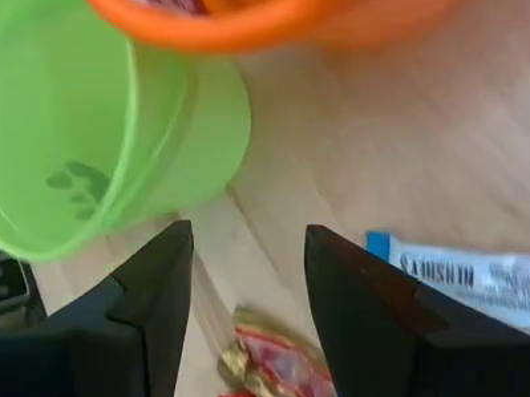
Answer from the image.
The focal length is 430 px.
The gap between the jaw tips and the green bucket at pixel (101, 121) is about 0.221 metres.
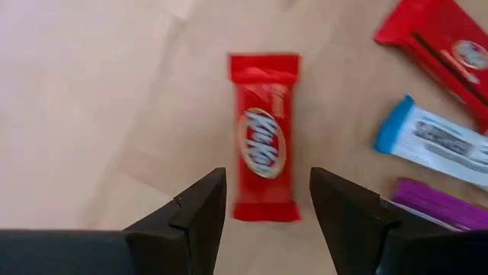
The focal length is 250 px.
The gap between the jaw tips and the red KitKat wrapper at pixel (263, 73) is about 0.058 metres.
